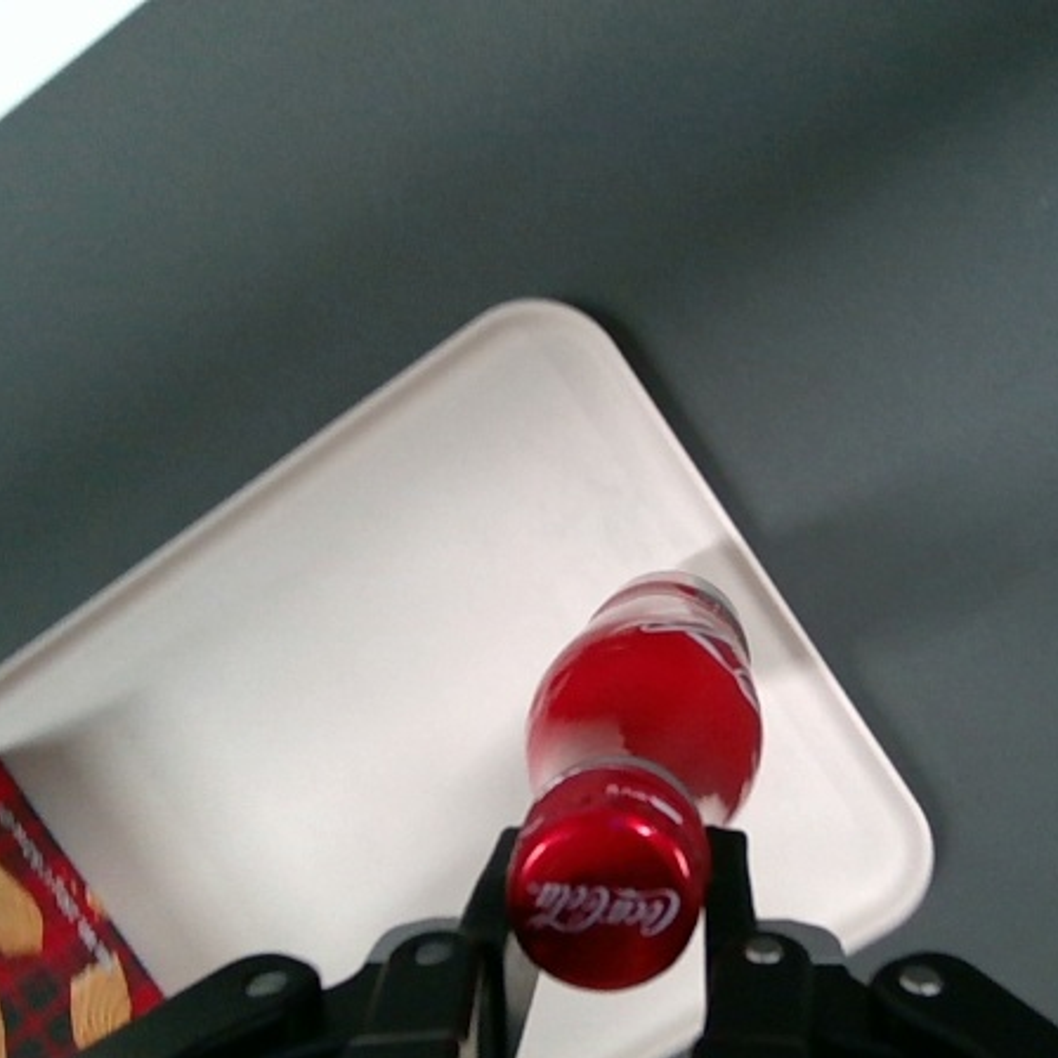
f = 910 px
| required jaw opening for the red cap located at <612, 851> (centimetres) | 2.6 |
| the tray located at <265, 738> camera depth (centimetres) | 33.3 |
| front-most of the red cap located at <612, 851>, the bottle located at <643, 726> | red cap |
